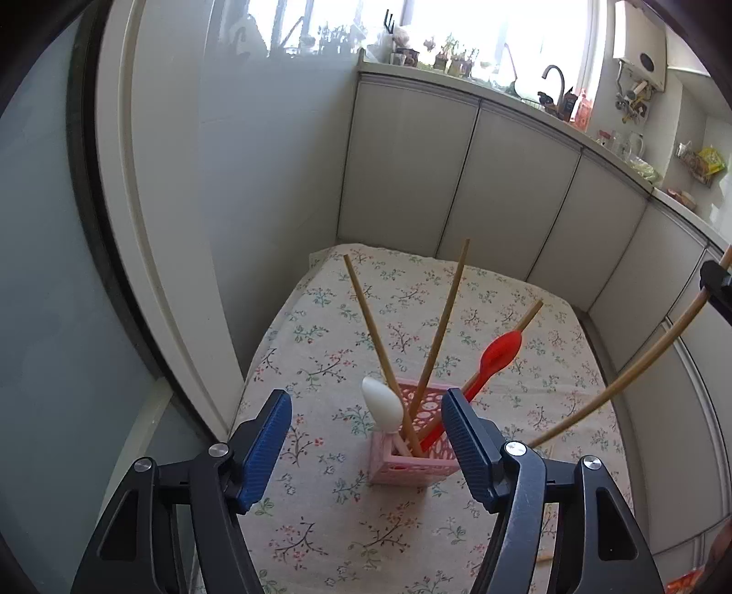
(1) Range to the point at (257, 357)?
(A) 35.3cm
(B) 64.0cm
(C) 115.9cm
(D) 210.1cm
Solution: (A) 35.3cm
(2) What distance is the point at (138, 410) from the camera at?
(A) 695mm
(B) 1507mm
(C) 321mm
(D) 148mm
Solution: (D) 148mm
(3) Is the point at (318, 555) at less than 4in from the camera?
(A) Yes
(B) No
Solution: (B) No
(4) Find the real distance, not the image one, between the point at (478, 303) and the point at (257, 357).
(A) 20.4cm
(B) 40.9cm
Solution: (B) 40.9cm
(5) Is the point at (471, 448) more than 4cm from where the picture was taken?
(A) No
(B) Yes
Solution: (B) Yes
